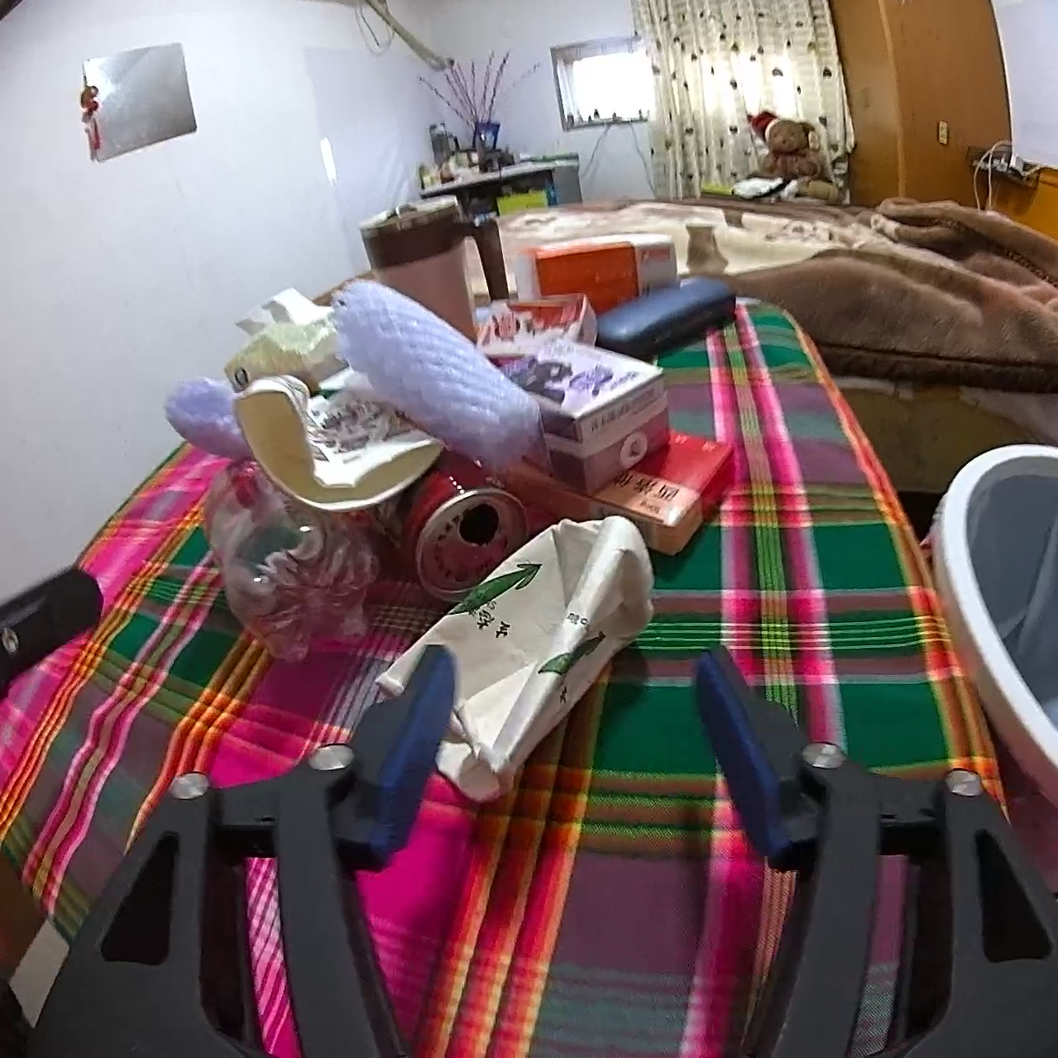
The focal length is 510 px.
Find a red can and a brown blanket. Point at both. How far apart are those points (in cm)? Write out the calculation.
Red can: at (456, 525), depth: about 17.7 cm
Brown blanket: at (952, 294), depth: about 48.5 cm
Gap across the image: about 64.1 cm
Depth gap = 48.5 - 17.7 = 30.8 cm
Straight-line distance = sqrt(gap across the image^2 + depth gap^2) = sqrt(64.1^2 + 30.8^2) = 71.1 cm
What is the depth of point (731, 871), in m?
0.106
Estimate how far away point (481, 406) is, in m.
0.180
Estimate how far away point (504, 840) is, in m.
0.122
